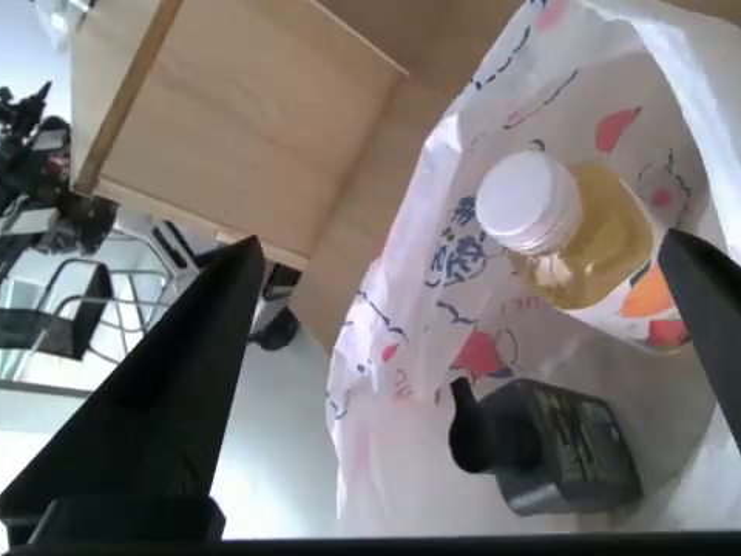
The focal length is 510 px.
**Question:** What depth does the camera see the bag near (635,84) at in inches? Roughly is fine.
**Answer:** 10 inches

**Question:** What depth does the camera see the bottle near (536,437) at in inches? Roughly is fine.
**Answer:** 10 inches

**Question:** What depth does the camera see the white cap near (530,206) at in inches? Roughly is fine.
**Answer:** 8 inches

**Question:** Can you tell whether the white cap near (530,206) is broader than 0.78 inches? Return a boolean.
**Answer:** True

